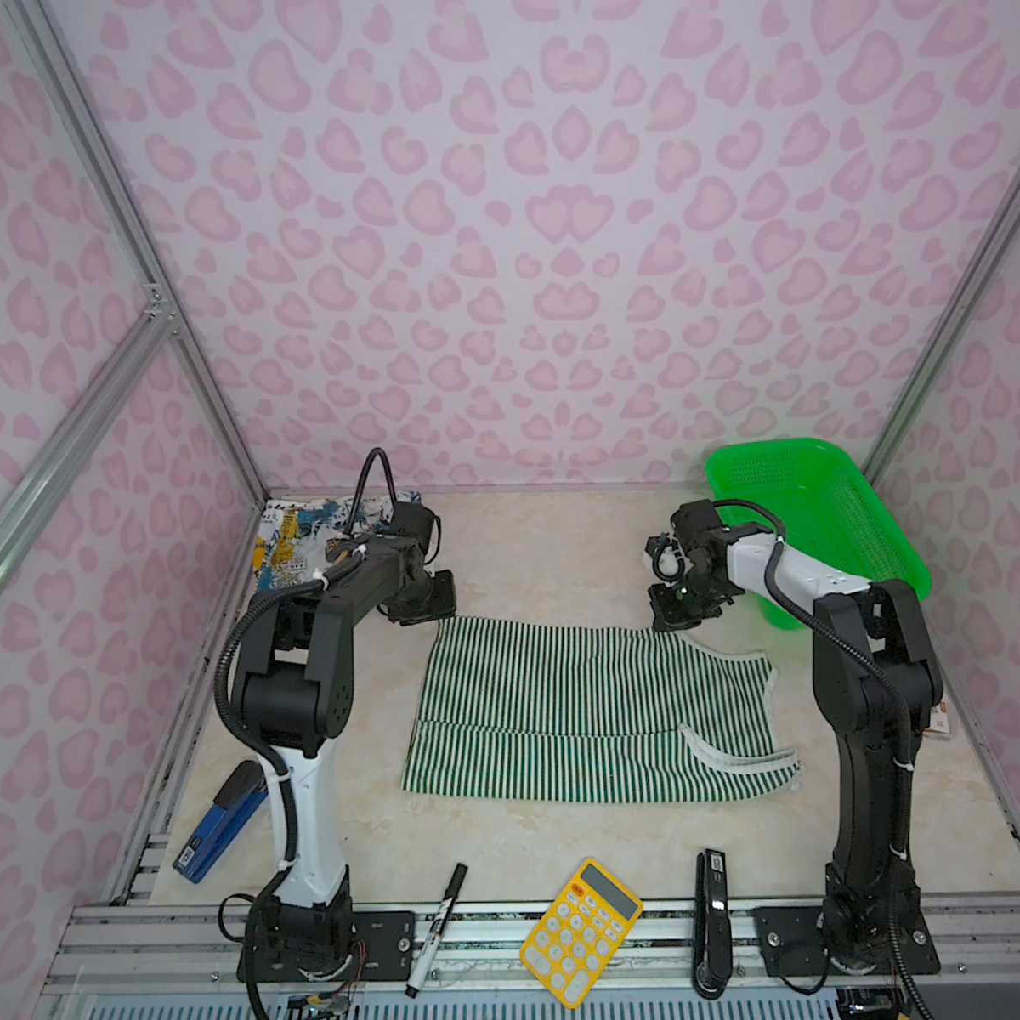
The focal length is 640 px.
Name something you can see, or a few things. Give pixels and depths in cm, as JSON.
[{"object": "green white striped garment", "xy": [621, 713], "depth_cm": 93.4}, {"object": "green plastic basket", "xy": [812, 485], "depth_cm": 120.8}, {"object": "blue stapler", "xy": [223, 824], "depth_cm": 80.4}]
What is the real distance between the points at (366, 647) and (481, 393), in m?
0.469
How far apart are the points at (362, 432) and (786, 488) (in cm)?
80.1
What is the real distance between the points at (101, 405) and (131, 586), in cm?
26.4
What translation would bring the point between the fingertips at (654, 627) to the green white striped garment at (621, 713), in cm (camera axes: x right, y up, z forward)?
-6.4, -11.6, -7.7
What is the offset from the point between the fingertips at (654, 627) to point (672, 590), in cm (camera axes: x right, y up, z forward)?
0.8, 6.6, -8.9
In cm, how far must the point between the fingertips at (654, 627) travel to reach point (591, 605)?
11.3
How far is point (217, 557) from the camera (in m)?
1.143
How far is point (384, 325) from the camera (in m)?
1.011
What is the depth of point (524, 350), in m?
1.049
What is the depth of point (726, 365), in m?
1.067
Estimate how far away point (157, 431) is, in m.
0.964
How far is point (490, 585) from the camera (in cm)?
109.3
